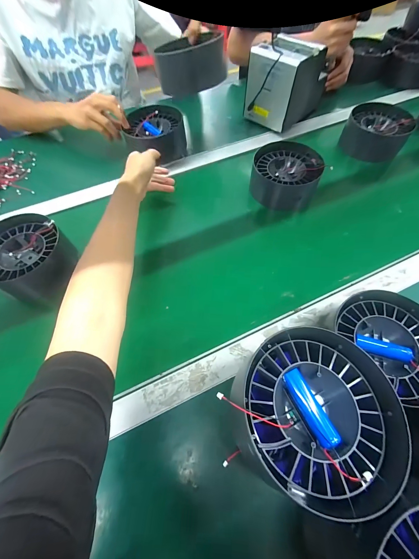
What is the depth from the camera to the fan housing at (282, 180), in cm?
53.2
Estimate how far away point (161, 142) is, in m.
0.530
